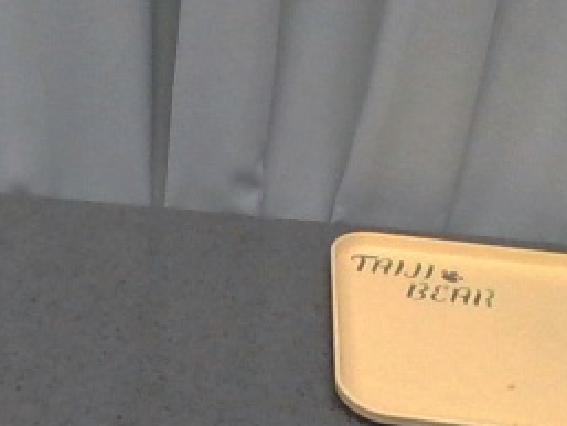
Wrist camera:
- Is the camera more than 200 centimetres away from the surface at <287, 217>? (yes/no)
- no
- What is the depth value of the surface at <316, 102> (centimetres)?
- 71.7 centimetres
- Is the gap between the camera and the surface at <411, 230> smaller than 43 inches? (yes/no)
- yes
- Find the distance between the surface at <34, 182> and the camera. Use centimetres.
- 74.4 centimetres
